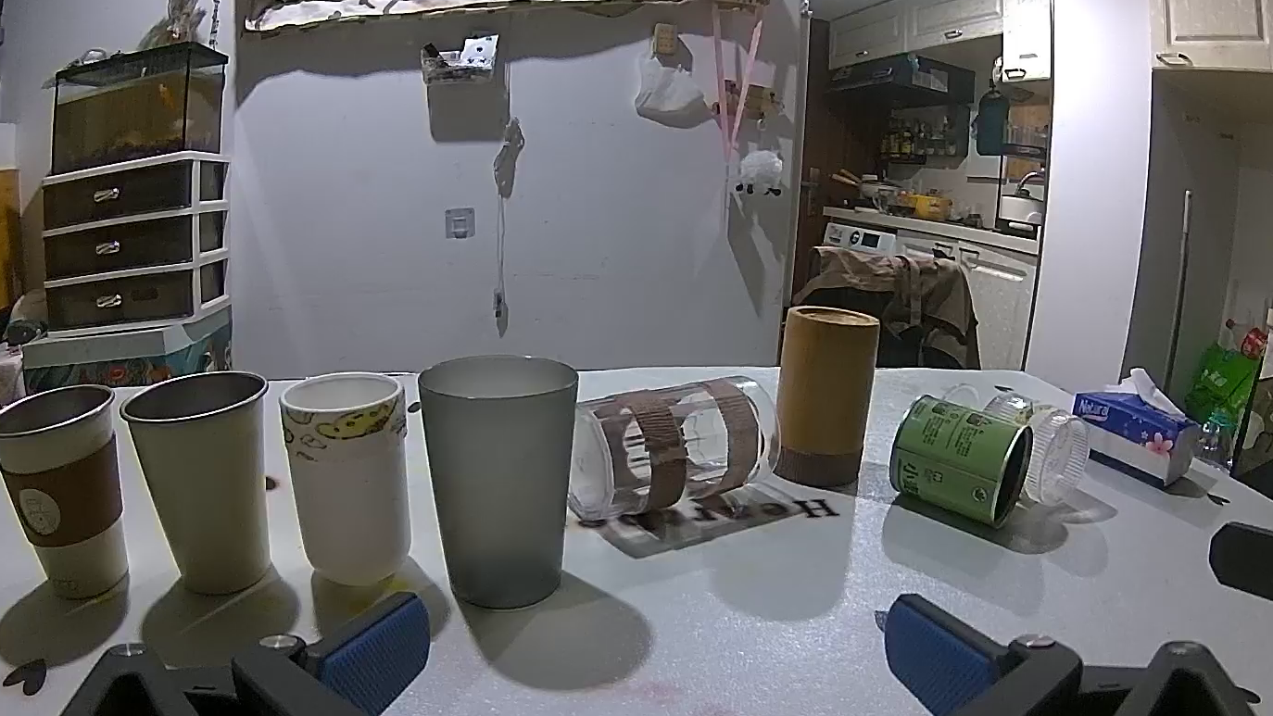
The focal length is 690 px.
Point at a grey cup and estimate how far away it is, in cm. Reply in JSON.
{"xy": [498, 481], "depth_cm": 30.7}
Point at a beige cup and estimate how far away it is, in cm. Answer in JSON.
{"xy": [200, 481], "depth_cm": 28.3}
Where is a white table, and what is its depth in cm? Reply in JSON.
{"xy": [751, 632], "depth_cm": 32.6}
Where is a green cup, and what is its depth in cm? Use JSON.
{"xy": [965, 459], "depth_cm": 42.0}
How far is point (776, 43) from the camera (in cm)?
120.4
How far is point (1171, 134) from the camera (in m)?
1.394
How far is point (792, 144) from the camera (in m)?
1.302
